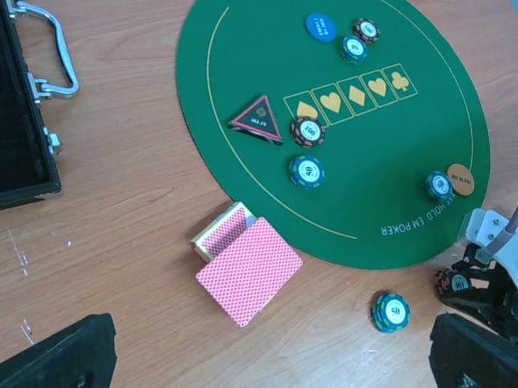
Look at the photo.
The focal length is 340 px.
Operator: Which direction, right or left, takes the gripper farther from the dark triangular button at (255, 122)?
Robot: right
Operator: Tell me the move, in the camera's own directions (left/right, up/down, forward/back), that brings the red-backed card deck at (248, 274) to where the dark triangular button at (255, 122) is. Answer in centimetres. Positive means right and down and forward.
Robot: 0.3, -16.3, 7.5
